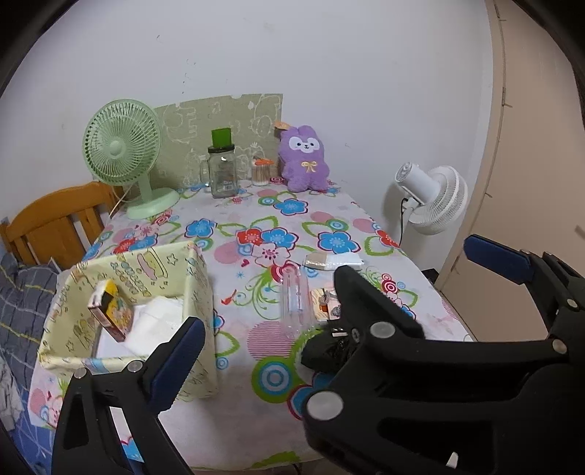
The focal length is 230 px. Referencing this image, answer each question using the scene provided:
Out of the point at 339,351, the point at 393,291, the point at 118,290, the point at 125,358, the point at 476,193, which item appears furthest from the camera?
the point at 476,193

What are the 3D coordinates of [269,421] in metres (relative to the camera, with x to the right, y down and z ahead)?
(-0.025, 0.165, 0.178)

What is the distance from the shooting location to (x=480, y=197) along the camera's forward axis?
874 millimetres

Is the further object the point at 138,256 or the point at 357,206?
the point at 357,206

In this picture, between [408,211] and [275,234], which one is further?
[408,211]

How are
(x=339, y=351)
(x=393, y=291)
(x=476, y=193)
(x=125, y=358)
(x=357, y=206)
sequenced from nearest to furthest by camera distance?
(x=125, y=358)
(x=339, y=351)
(x=393, y=291)
(x=357, y=206)
(x=476, y=193)

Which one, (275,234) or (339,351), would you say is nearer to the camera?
(339,351)

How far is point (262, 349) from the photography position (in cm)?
24.7

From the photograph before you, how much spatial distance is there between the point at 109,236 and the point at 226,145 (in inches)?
15.31

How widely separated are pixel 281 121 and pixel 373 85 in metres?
0.356

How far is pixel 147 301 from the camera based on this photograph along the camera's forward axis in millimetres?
262

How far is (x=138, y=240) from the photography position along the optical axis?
41.5 cm

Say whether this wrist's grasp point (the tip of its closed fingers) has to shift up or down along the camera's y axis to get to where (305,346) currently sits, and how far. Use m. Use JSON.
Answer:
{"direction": "down", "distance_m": 0.063}

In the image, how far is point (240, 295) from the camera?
31.3cm

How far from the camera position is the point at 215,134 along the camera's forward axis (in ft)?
1.590

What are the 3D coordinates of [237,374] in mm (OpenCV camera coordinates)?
(-64, 132, 219)

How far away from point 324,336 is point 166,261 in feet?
0.666

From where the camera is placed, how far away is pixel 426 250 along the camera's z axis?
1.185 metres

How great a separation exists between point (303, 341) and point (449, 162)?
109.7cm

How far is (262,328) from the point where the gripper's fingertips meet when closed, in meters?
0.156

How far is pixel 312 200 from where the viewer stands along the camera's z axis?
1.889 ft

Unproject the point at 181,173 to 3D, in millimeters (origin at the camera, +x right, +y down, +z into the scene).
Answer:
(-366, -268, 629)

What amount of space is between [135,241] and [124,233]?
0.250 ft

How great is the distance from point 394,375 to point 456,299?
1525 millimetres

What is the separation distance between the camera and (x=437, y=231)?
26.78 inches

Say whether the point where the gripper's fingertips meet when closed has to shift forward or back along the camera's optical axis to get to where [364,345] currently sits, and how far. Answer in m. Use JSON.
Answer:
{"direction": "back", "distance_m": 0.076}

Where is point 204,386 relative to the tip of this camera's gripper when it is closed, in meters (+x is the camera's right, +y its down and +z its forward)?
(-0.082, 0.084, 0.037)
